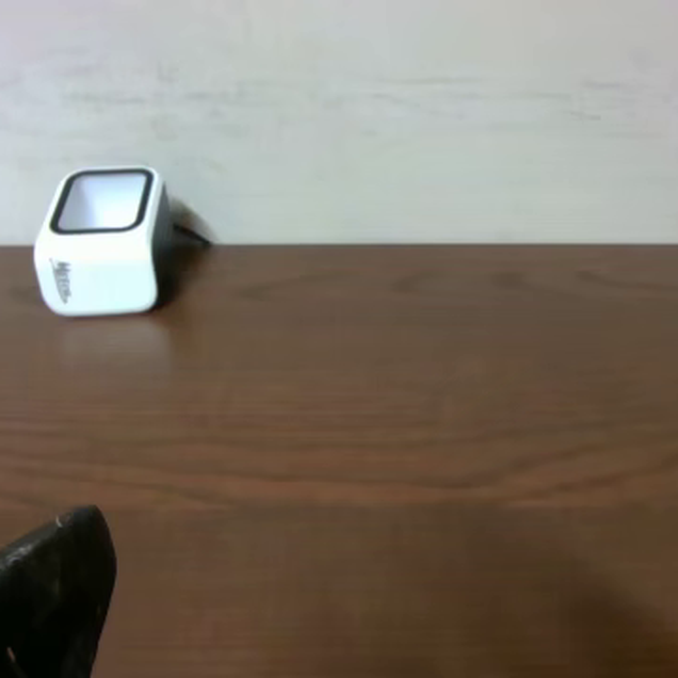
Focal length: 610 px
Prompt: Lateral offset, tool tip to the white barcode scanner?
[A] 9 inches right
[B] 9 inches left
Response: [B] 9 inches left

